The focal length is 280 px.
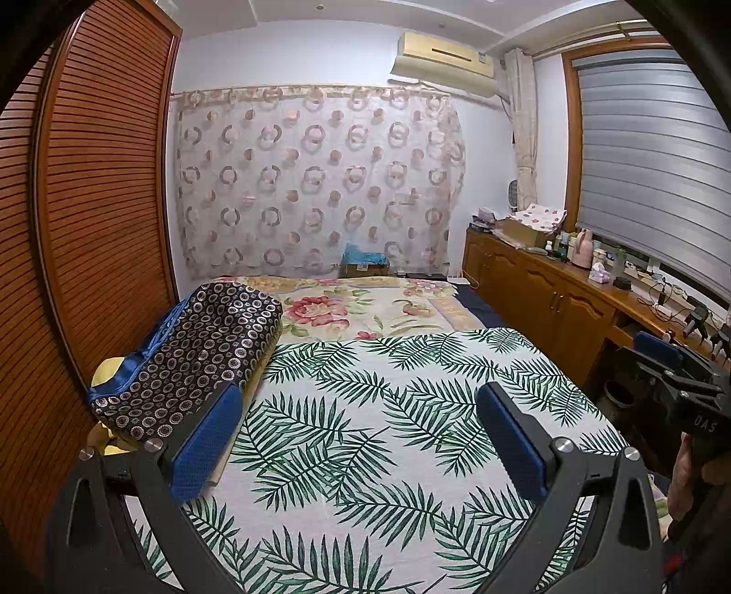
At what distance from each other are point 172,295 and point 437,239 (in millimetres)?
1978

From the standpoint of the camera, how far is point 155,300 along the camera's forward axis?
39.20 inches

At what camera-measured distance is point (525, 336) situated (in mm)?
1599

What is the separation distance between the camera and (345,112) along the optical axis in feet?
5.76

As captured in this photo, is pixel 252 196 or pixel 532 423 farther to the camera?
pixel 252 196

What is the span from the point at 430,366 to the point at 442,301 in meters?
0.98

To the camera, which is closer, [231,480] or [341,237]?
[231,480]

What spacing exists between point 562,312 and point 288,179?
80.01 inches

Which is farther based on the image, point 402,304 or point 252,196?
point 252,196

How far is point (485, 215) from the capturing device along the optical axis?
2.04 meters

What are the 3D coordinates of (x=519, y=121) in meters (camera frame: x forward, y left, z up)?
(1.641, -1.316, 1.506)

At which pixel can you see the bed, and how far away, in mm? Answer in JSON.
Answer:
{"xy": [365, 311], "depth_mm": 1241}

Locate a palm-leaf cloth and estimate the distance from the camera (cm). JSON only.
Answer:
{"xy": [389, 411], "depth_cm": 37.5}

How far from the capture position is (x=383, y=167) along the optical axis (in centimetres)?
198.0

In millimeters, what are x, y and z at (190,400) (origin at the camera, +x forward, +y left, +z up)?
(263, 186, -104)

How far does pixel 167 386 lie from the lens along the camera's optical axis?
27.5 cm

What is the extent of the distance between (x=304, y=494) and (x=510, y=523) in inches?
9.06

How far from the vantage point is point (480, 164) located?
205.4 cm

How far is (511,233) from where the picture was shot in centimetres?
176.1
